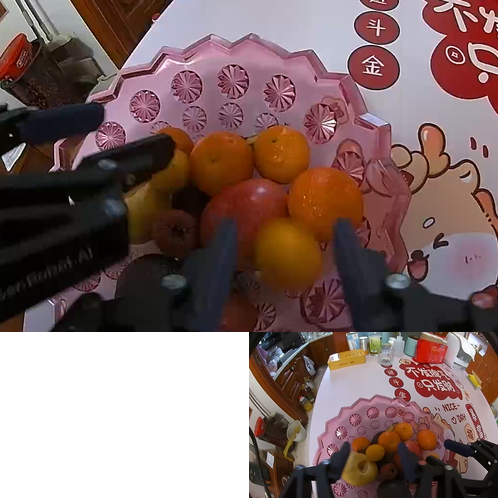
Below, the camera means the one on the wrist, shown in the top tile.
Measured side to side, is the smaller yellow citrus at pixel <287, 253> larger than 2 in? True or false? false
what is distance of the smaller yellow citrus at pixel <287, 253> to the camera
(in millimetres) about 145 mm
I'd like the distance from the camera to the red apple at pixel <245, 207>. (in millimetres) about 166 mm
